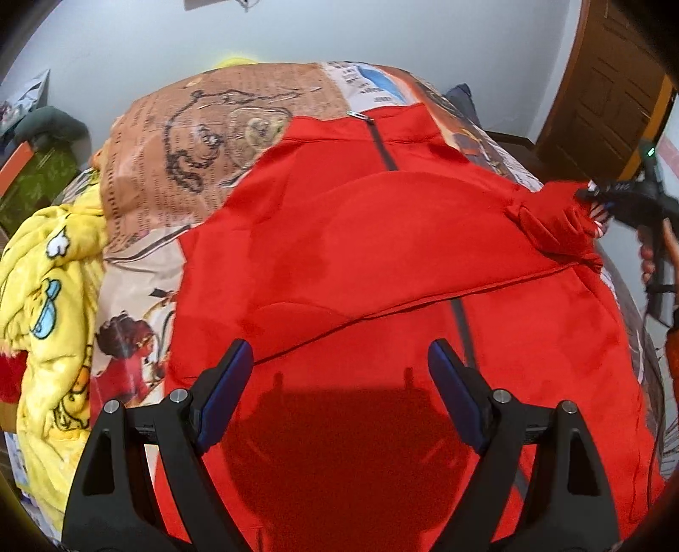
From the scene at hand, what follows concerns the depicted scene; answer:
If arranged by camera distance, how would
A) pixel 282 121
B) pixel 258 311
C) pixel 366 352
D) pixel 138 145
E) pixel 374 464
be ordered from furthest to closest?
1. pixel 282 121
2. pixel 138 145
3. pixel 258 311
4. pixel 366 352
5. pixel 374 464

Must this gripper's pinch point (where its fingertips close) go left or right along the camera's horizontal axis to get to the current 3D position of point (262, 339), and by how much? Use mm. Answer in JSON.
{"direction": "left", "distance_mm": 60}

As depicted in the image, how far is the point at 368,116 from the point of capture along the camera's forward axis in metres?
0.309

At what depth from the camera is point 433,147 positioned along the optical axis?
1.038 ft

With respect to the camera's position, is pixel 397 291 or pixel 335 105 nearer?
pixel 397 291

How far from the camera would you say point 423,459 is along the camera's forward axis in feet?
0.428

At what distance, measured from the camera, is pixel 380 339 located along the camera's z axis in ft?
0.587

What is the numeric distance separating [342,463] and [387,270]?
14.4 centimetres

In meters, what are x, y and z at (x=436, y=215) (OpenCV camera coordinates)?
(0.090, -0.057, 0.227)

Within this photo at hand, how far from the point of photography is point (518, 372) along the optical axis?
0.517 feet

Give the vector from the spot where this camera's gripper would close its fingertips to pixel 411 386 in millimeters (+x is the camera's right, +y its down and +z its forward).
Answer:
(49, 38, 27)

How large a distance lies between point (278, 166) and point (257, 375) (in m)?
0.245

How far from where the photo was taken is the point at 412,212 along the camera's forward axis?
0.751 feet

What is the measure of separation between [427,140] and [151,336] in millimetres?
429

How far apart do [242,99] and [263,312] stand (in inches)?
14.42

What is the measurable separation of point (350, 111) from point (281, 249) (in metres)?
0.247

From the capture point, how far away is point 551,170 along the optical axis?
138.1 centimetres

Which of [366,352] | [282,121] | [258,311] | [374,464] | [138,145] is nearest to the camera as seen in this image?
[374,464]

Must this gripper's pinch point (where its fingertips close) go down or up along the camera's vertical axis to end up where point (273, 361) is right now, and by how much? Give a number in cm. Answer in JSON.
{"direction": "down", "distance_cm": 2.9}

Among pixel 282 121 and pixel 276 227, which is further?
pixel 282 121

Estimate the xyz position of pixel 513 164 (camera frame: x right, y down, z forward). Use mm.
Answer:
(346, -221, 398)

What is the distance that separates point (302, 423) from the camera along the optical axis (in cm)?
15.4

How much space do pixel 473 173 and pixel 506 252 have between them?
17.8 cm

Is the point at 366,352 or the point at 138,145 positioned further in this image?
the point at 138,145

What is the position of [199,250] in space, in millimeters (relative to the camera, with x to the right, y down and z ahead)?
(-169, -31, 283)

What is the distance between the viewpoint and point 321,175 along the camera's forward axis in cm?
27.8

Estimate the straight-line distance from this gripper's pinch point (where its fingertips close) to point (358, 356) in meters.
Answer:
0.050
